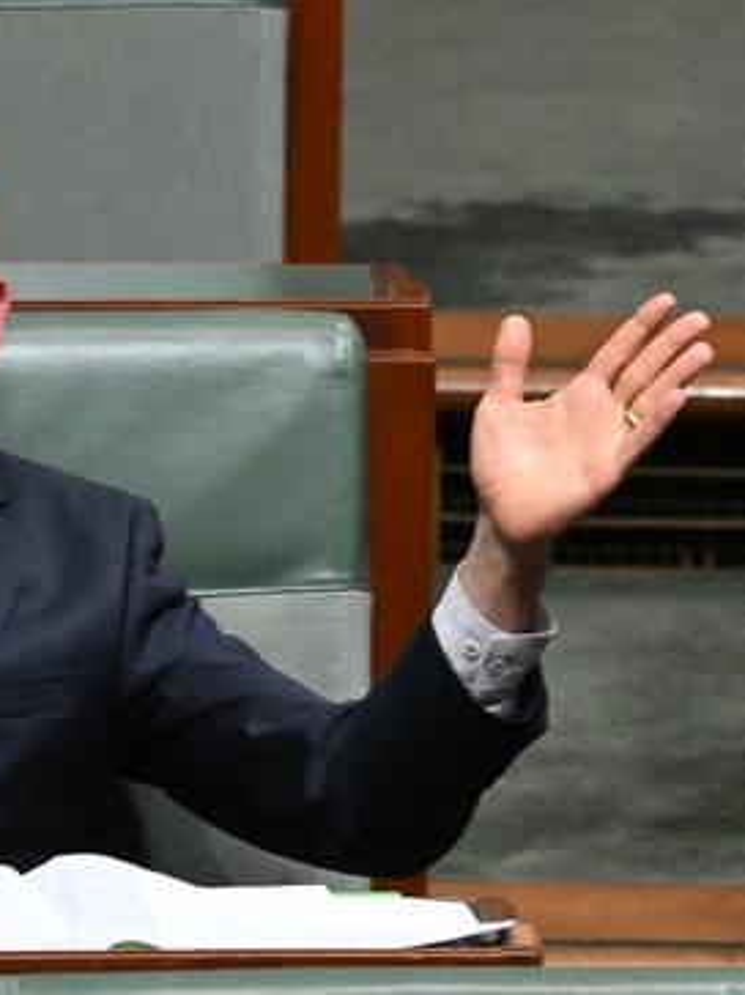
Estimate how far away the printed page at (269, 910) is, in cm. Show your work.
Edges: (44, 901), (511, 922)
Actual size ≈ 26.2 cm
Size in pixels = sqrt((511 - 44)^2 + (922 - 901)^2) = 467 px
Focal length ≈ 18380 px
Depth = focal length * actual size / size in pixels = 18380 * 26.2 / 467 = 1031.2 cm
